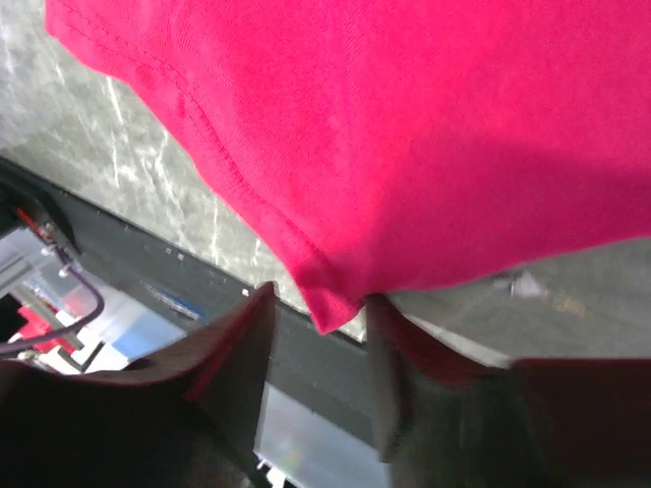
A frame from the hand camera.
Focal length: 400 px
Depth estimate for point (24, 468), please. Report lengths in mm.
About 34mm
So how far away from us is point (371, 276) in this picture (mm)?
About 129mm
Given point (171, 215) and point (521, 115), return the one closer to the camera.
Point (521, 115)
